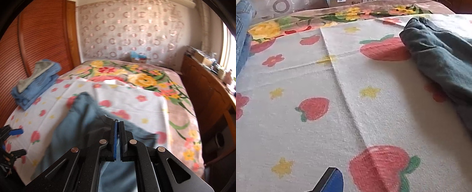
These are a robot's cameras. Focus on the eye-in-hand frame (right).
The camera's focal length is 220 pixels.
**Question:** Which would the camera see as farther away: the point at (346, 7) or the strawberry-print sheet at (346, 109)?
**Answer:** the point at (346, 7)

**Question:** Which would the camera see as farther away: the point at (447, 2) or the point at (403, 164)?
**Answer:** the point at (447, 2)

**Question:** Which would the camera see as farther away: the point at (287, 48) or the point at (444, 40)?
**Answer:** the point at (287, 48)

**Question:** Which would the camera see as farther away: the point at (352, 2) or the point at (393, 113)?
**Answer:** the point at (352, 2)

